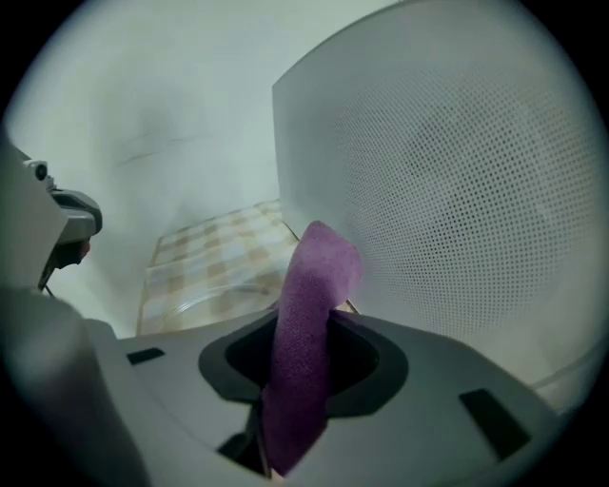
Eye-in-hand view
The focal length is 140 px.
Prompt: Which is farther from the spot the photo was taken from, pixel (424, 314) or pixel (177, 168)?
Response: Pixel (177, 168).

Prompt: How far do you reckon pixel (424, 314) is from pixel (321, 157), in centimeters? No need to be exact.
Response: ~15 cm.

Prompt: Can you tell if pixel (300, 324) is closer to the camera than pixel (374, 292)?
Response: Yes.

